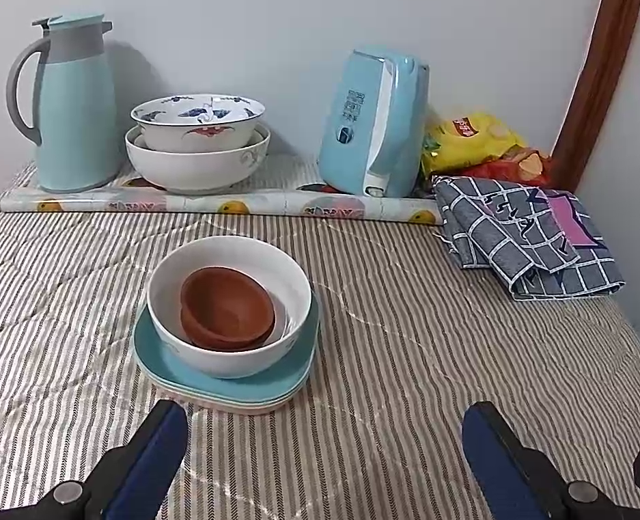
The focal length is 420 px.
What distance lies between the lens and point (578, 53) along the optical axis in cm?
62.4

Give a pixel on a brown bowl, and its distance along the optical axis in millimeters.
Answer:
(225, 309), 319 millimeters

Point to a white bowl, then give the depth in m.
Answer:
[229, 354], 0.261 m

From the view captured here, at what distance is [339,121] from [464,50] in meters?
0.281

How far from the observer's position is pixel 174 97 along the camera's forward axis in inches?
22.49

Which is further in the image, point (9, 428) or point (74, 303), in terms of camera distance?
point (74, 303)

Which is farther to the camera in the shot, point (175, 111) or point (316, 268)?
point (175, 111)

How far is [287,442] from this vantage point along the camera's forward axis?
0.945 feet

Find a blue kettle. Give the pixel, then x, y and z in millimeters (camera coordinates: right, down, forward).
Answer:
(75, 111), at (-312, -197, 450)

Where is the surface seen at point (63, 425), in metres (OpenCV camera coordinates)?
(-0.198, 0.122, 0.260)

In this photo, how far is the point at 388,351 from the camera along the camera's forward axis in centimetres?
37.9

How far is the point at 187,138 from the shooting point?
465mm

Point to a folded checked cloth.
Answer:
[527, 244]

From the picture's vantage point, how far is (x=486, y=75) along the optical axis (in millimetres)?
647

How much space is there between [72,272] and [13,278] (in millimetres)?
75

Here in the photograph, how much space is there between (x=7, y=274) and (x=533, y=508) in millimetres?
497

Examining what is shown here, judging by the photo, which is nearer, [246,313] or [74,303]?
[246,313]

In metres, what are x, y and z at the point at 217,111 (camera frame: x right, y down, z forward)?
(-0.154, -0.227, 0.595)

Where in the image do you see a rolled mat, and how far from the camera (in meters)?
[222, 207], 0.500 meters

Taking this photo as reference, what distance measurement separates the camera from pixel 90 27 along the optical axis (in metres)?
0.415

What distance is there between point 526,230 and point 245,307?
0.401 meters

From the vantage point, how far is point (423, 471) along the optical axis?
0.281 metres
